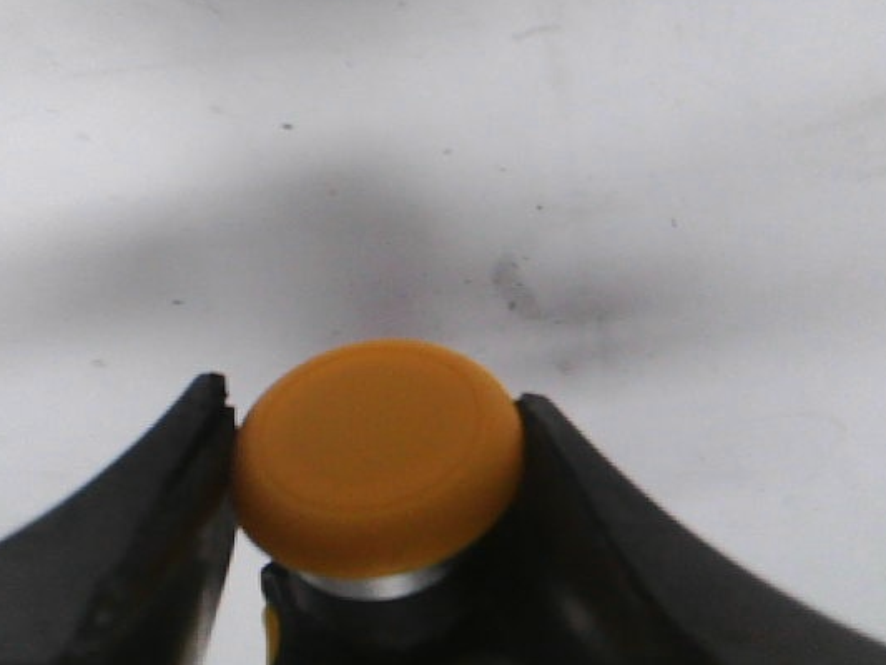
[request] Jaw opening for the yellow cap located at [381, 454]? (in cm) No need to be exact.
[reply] 4 centimeters
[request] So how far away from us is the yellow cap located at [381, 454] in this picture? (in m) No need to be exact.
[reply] 0.10 meters
